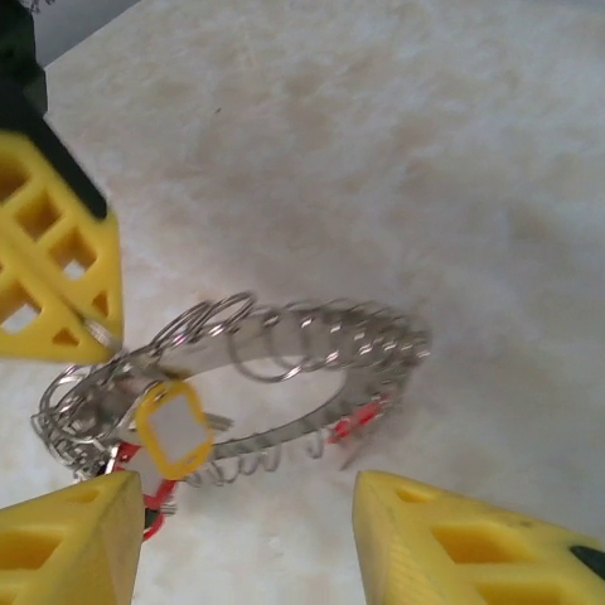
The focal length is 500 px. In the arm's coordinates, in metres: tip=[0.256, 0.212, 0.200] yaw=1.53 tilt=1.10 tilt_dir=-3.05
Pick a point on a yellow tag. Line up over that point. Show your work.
Yellow tag: pixel (173, 430)
Going straight down, the gripper lands at: (343, 600)
Error right in the picture ≈ -0.038 m
Error up in the picture ≈ 0.037 m
Picture right, in the arm's axes = (cos(yaw), sin(yaw)) = (cos(1.53), sin(1.53)) = (0.041, 0.999)
Picture up, in the arm's axes = (-sin(yaw), cos(yaw)) = (-0.999, 0.041)
Move = error right × picture right + error up × picture up = -0.038 × (0.041, 0.999) + 0.037 × (-0.999, 0.041) = (-0.039, -0.036) m
New position = tip + move = (0.256, 0.212) + (-0.039, -0.036) = (0.217, 0.176) m
Distance to move = √((-0.039)² + (-0.036)²) = 0.053 m
Already lined up (within 0.02 m)? 0.053 ≥ 0.02, so no
